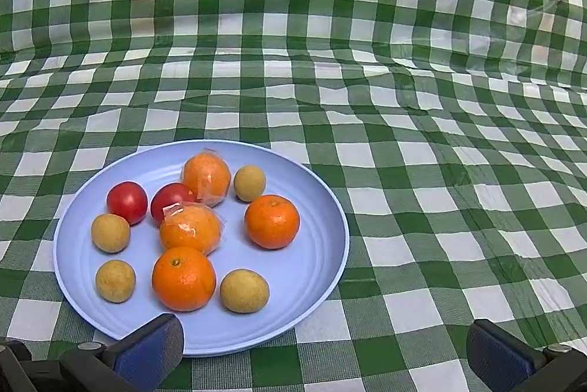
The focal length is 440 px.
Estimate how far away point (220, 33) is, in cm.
54.8
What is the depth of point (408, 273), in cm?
30.1
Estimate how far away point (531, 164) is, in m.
0.433
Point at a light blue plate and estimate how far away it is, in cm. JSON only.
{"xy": [301, 273], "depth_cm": 28.2}
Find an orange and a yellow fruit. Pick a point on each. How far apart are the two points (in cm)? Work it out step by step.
Orange: pixel (184, 275), depth ~ 23.6 cm
Yellow fruit: pixel (243, 291), depth ~ 24.5 cm
Gap in the image plane ~ 3.3 cm
Depth gap = 24.5 - 23.6 = 0.9 cm
Distance = sqrt(gap in the image plane**2 + depth gap**2) = sqrt(3.3**2 + 0.9**2) = 3.4 cm
